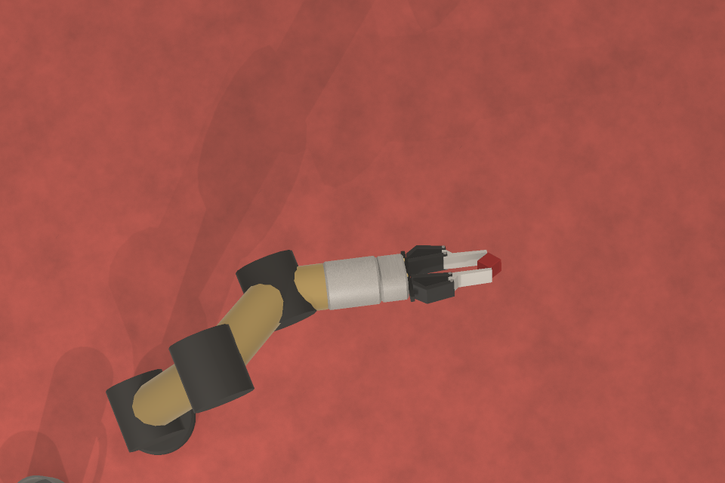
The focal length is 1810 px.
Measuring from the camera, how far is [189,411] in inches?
108.25

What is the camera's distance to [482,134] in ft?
9.37

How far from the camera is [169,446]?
8.993ft

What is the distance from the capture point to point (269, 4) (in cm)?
288.5

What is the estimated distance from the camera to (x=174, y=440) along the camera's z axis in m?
2.74

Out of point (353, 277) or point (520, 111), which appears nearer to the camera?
point (353, 277)

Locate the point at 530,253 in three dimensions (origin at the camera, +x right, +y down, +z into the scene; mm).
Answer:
(262, 18, 2826)

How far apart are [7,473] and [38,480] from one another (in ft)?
0.17

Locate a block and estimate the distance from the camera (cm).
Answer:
(490, 263), 256.7 cm

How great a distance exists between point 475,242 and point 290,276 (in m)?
0.41

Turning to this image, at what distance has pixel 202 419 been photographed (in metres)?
2.78

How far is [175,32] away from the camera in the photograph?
9.438ft

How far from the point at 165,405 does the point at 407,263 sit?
399 millimetres

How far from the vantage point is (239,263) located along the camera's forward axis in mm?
2820

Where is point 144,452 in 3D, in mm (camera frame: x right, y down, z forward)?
(-329, 319, 2743)

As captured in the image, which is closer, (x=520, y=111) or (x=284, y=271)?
(x=284, y=271)

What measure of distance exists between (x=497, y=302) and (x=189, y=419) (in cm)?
50.6
